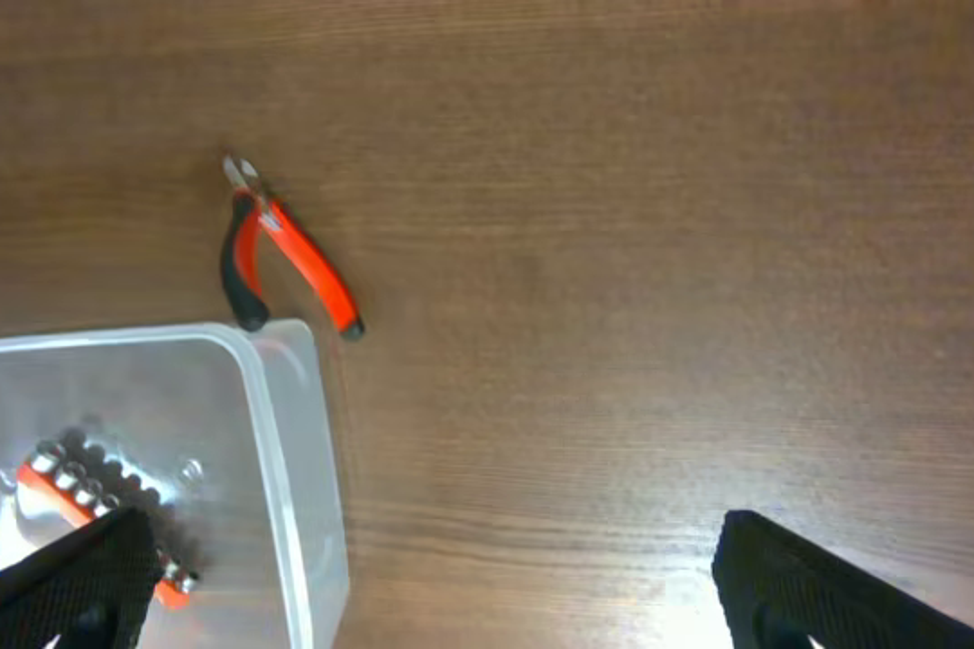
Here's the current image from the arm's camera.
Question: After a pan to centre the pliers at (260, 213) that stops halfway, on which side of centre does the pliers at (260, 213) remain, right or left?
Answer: left

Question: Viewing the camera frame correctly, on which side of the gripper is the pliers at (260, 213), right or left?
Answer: left

